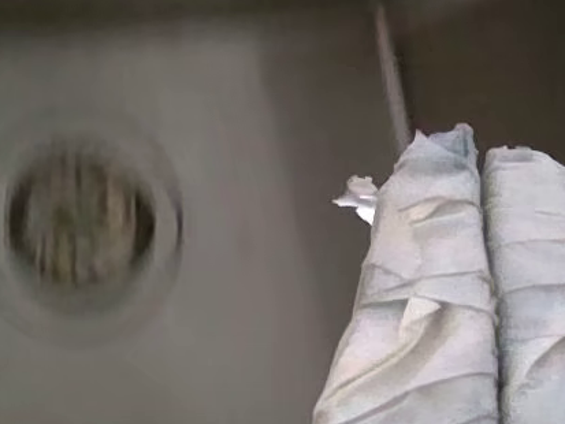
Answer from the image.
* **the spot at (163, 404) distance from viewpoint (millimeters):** 531
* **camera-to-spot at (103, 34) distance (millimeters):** 511
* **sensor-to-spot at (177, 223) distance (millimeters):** 539
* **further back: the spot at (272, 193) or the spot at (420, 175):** spot at (272, 193)
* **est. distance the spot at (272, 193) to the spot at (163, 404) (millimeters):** 146
